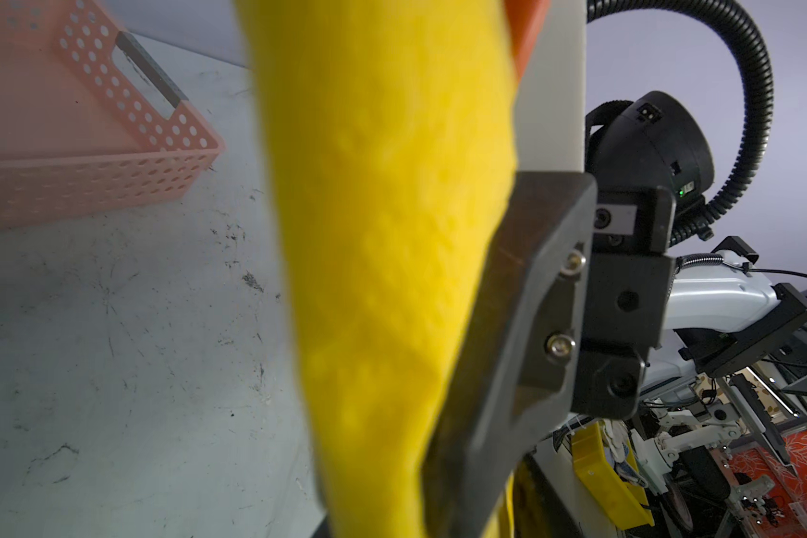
Euclidean distance to the pink basket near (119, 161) from fingertips: 35 centimetres
